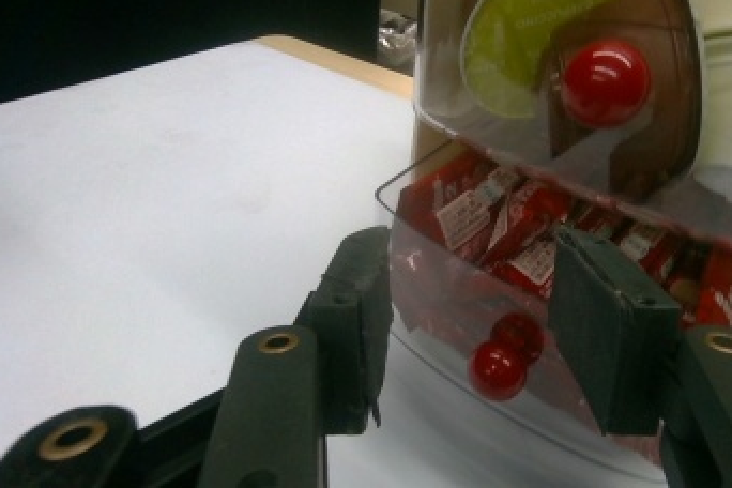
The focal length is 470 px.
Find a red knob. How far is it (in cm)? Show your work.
Pixel: (608, 75)
Endpoints: (563, 83), (649, 83)
Size in pixels = 649 - 563 = 86 px
Physical size: about 1.6 cm
Depth = focal length * physical size / size in pixels = 470 * 1.6 / 86 = 8.7 cm
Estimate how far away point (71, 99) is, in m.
0.349
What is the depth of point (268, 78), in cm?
40.8
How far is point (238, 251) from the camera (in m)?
0.243
